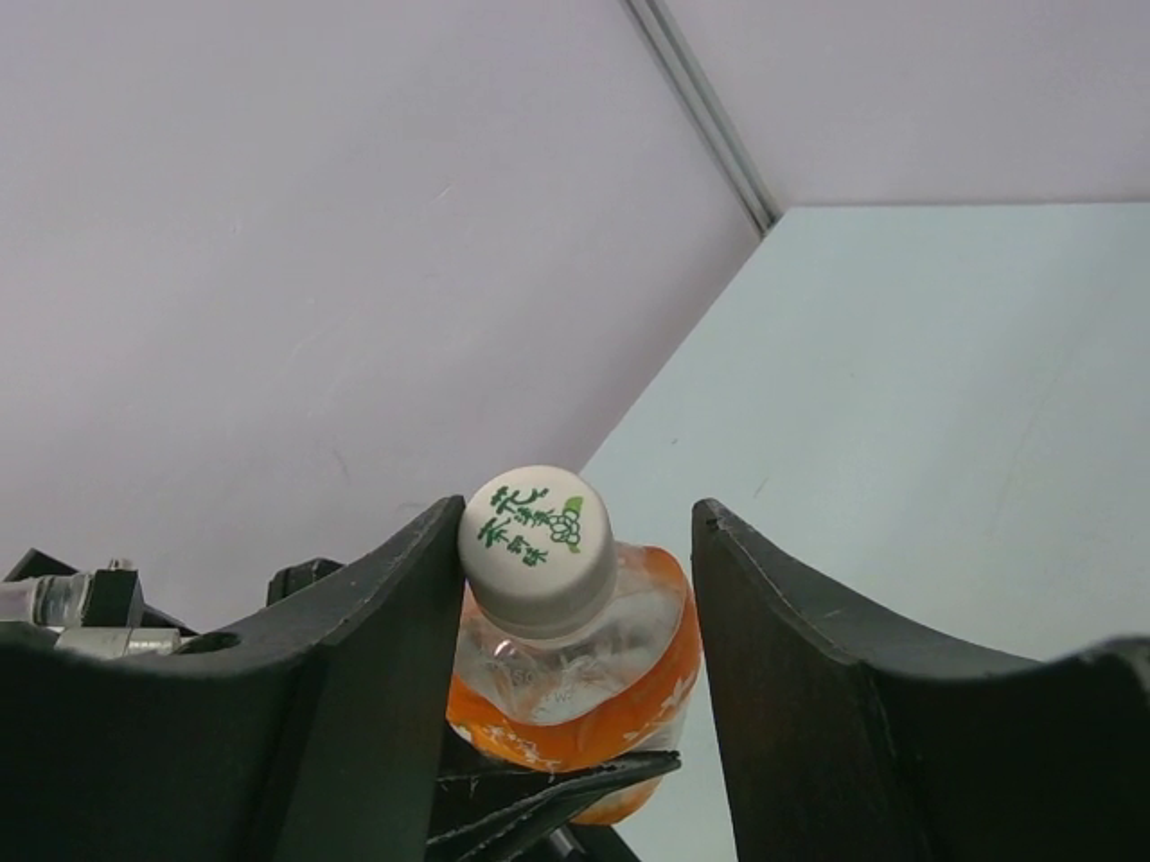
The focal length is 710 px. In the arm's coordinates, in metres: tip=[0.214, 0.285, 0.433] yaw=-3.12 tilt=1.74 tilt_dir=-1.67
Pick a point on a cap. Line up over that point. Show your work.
Cap: pixel (536, 543)
Going straight down, the gripper lands at: (633, 568)
Error right in the image ≈ 0.000 m
Error up in the image ≈ -0.016 m (measured in the arm's xy plane; from this camera angle, the point appears above the landing spot)
Image right, in the arm's axes = (cos(yaw), sin(yaw)) = (cos(-3.12), sin(-3.12)) = (-1.000, -0.022)
Image up, in the arm's axes = (-sin(yaw), cos(yaw)) = (0.022, -1.000)
Move = error right * image right + error up * image up = 0.000 * (-1.000, -0.022) + (-0.016) * (0.022, -1.000) = (0.000, 0.016) m
Goal = tip + move = (0.214, 0.285) + (0.000, 0.016) = (0.214, 0.301) m
Length of the move = sqrt(0.000^2 + 0.016^2) = 0.016 m
Lined up before moving (within 0.02 m)? 0.016 < 0.02, so yes
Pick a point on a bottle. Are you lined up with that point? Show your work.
Bottle: pixel (581, 645)
Going straight down, the gripper lands at: (633, 568)
Error right in the image ≈ -0.013 m
Error up in the image ≈ -0.016 m
Image right, in the arm's axes = (cos(yaw), sin(yaw)) = (cos(-3.12), sin(-3.12)) = (-1.000, -0.022)
Image up, in the arm's axes = (-sin(yaw), cos(yaw)) = (0.022, -1.000)
Move = error right * image right + error up * image up = -0.013 * (-1.000, -0.022) + (-0.016) * (0.022, -1.000) = (0.013, 0.016) m
Goal = tip + move = (0.214, 0.285) + (0.013, 0.016) = (0.227, 0.301) m
Length of the move = sqrt(0.013^2 + 0.016^2) = 0.021 m
Lined up (within 0.02 m)? 0.021 >= 0.02, so no
